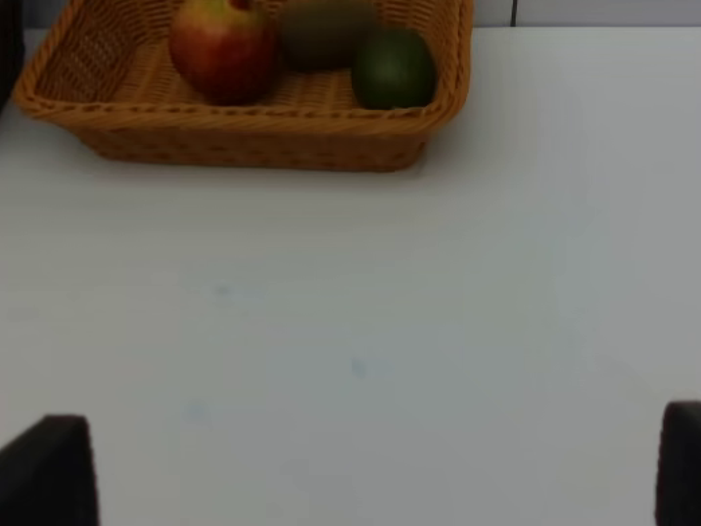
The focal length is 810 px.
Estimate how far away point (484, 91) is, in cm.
62.1
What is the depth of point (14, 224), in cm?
54.7
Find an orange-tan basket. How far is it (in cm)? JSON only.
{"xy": [245, 138], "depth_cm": 53.2}
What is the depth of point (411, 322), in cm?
46.9
